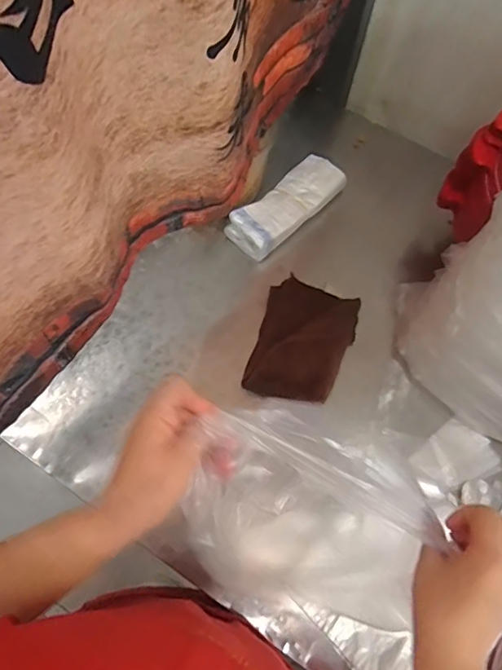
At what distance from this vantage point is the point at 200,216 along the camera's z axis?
24.03 inches

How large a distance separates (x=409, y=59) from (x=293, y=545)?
83.2 cm

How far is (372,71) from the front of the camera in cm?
92.6

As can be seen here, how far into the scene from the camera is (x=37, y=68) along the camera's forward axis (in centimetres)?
29.3

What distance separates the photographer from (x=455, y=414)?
674 mm

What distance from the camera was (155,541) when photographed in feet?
1.942

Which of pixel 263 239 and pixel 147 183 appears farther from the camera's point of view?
pixel 263 239

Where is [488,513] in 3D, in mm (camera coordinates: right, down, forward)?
(198, 149, 414)

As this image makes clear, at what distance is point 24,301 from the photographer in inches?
16.94

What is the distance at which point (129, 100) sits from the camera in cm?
43.0

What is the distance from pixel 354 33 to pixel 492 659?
3.045 ft

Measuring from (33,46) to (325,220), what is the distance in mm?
600

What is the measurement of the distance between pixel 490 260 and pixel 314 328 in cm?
24.4

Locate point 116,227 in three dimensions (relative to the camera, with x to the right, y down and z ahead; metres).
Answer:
(-0.135, -0.108, 0.501)

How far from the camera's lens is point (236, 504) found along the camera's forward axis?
47.9 centimetres

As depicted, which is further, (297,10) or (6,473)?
(6,473)

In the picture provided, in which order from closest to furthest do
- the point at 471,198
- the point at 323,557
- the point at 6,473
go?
the point at 323,557 → the point at 471,198 → the point at 6,473

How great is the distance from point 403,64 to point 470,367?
1.976 feet

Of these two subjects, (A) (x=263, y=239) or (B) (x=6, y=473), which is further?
(B) (x=6, y=473)

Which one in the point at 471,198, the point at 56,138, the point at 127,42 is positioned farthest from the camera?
the point at 471,198

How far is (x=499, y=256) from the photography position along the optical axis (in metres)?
0.492

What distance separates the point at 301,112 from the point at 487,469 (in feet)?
2.075

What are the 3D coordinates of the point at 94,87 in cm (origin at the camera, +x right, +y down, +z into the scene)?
(-12.2, -19.4, 39.0)
